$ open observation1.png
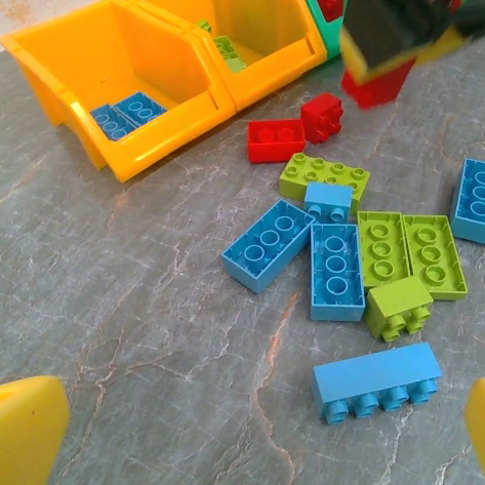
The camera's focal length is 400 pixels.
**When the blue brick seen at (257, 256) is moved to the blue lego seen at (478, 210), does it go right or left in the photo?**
right

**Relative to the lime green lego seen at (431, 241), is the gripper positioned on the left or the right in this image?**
left

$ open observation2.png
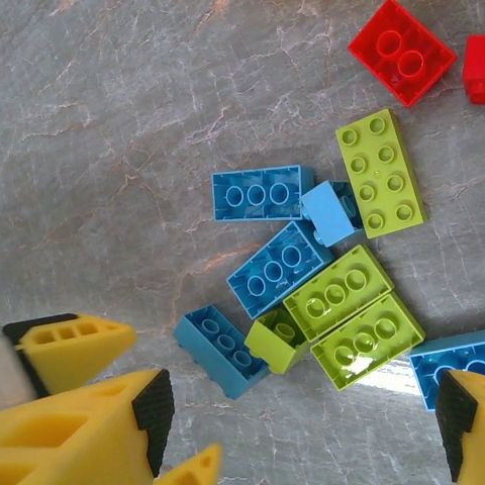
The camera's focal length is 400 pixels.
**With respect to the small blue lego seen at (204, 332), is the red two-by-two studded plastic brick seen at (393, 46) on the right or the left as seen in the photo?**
right

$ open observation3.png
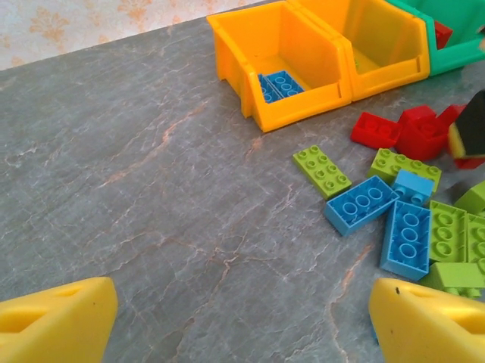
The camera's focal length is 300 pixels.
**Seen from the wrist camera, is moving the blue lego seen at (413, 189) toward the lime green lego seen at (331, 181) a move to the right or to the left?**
left

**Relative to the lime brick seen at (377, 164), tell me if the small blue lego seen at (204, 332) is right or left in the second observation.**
left

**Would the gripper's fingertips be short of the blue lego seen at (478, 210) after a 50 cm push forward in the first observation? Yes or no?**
No.

